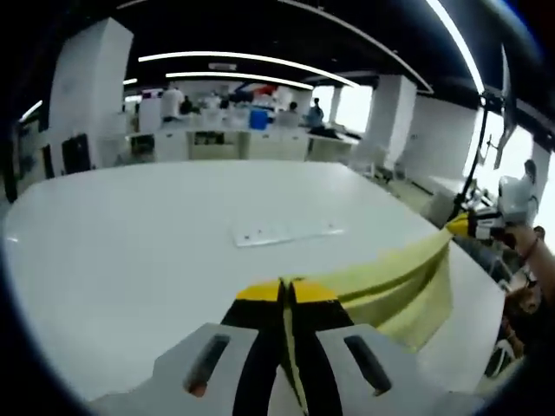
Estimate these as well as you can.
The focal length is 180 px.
1. If I'm looking through this camera, how far away is the surface at (341,195) (centimetres)?
68
2. If I'm looking through this camera, how far away is the surface at (401,171) (centimetres)?
298
3. If I'm looking through this camera, how far away is the surface at (301,198) (centimetres)?
60
4. If I'm looking through this camera, how far away is the surface at (345,181) (centimetres)?
84
5. If I'm looking through this camera, how far away is the surface at (433,125) (centimetres)?
317
6. If I'm looking through this camera, how far away is the surface at (257,129) (centimetres)?
218
